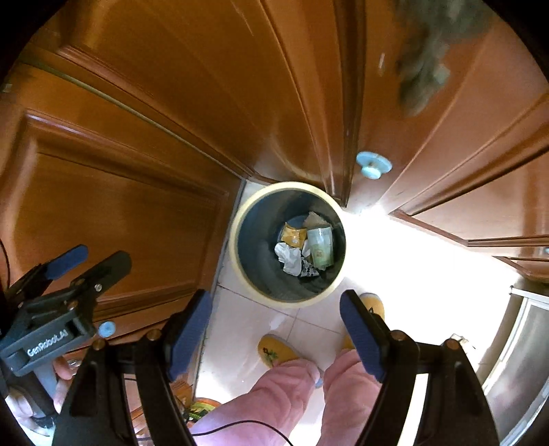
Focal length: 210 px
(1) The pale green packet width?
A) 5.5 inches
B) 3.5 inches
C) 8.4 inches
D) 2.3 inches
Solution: D
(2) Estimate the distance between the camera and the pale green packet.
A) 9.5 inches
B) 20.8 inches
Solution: B
